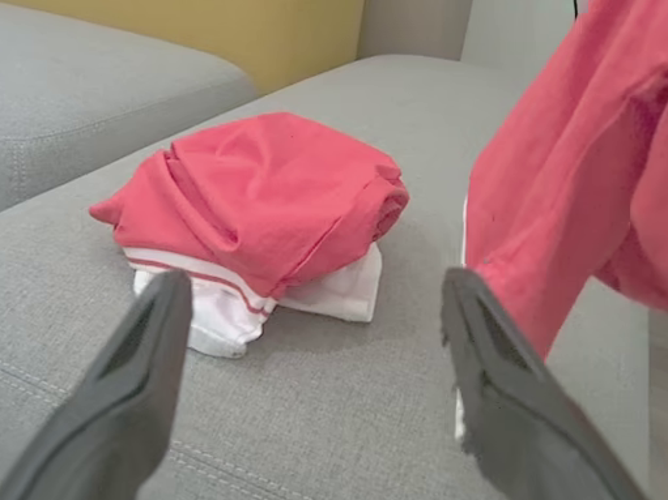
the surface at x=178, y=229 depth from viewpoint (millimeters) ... 412
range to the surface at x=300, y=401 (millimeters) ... 388
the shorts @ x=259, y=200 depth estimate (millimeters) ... 395
